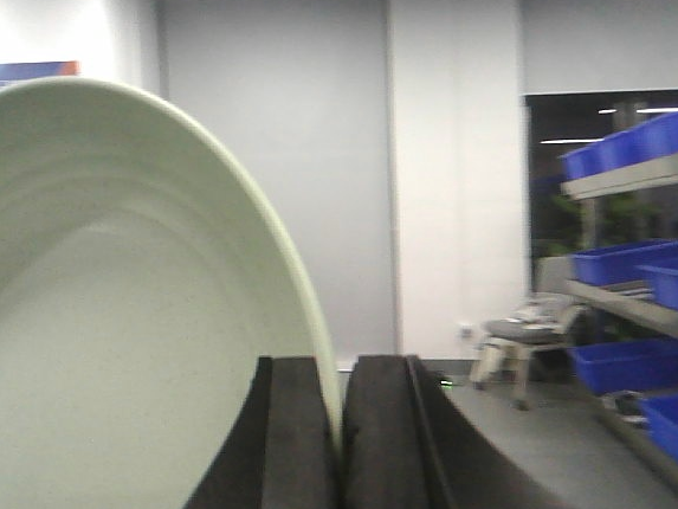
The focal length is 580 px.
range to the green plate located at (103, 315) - 18 centimetres
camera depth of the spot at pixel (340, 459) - 9 centimetres
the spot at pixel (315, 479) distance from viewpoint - 8 centimetres
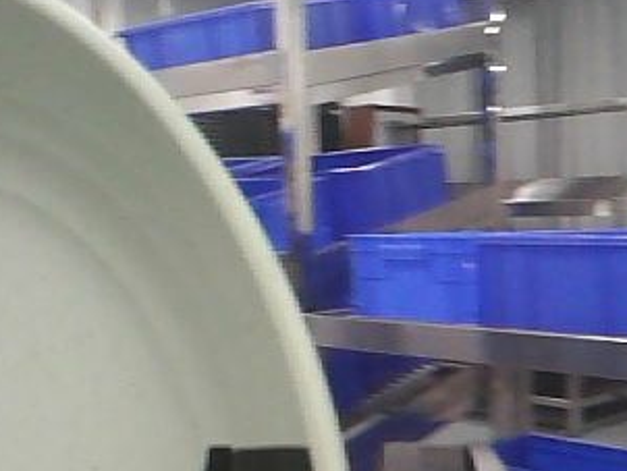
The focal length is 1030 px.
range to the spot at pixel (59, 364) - 17 centimetres
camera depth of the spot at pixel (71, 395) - 17 centimetres
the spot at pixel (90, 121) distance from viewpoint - 15 centimetres
